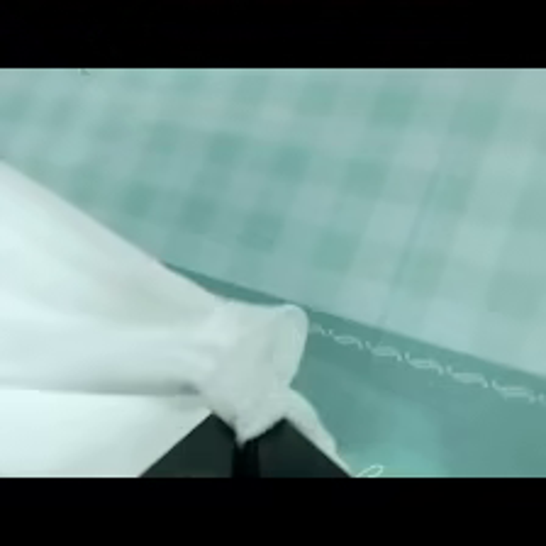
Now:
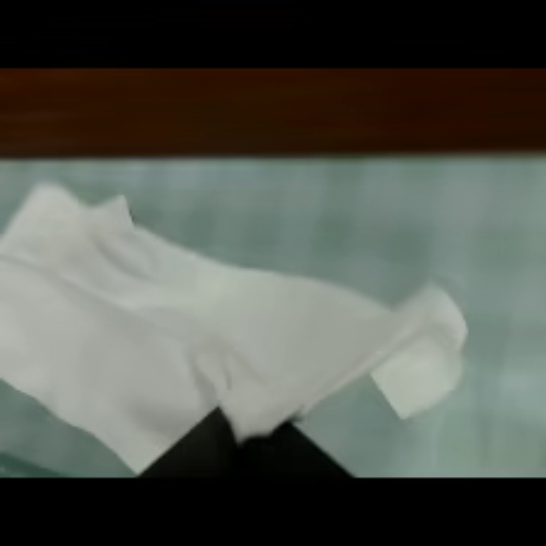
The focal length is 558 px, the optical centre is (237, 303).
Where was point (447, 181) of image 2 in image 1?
out of view
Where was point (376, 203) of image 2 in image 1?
out of view
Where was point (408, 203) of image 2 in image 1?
out of view
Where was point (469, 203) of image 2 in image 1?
out of view
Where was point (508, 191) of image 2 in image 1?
out of view
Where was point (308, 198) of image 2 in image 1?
out of view
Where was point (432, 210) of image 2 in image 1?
out of view
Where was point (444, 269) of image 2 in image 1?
out of view
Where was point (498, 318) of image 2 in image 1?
out of view
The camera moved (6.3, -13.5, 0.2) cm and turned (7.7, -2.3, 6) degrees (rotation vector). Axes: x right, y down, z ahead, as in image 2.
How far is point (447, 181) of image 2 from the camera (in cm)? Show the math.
Same point in image 1: out of view, so can't triangulate
Estimated depth ≈ 47.7 cm
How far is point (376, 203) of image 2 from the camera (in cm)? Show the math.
Same point in image 1: out of view, so can't triangulate
Estimated depth ≈ 49.9 cm
